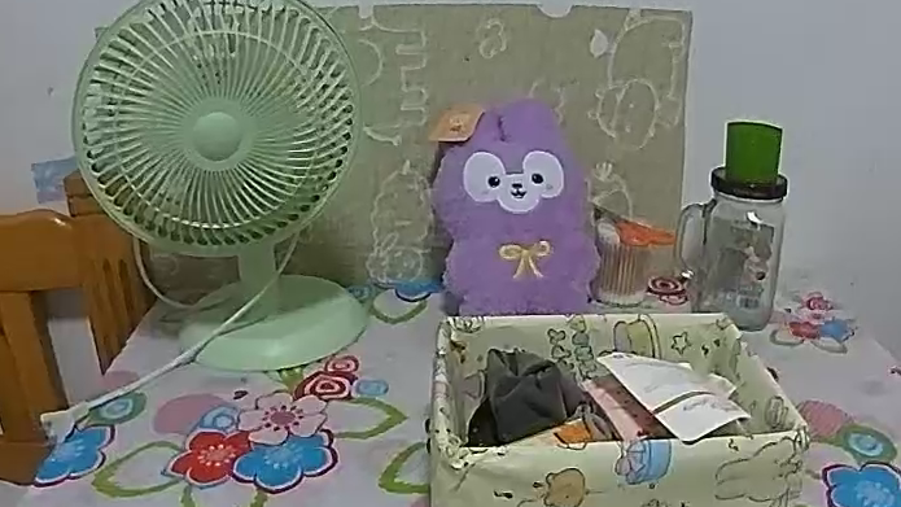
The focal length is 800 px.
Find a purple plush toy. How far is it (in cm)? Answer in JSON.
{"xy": [516, 214], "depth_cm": 69.5}
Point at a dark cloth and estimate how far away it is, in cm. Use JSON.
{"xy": [525, 396], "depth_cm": 45.3}
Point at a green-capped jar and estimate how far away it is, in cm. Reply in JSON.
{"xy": [746, 240], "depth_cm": 68.4}
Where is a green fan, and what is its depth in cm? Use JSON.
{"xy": [218, 130], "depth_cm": 53.3}
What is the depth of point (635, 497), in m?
0.387
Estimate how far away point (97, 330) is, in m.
0.798
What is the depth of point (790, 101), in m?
0.764
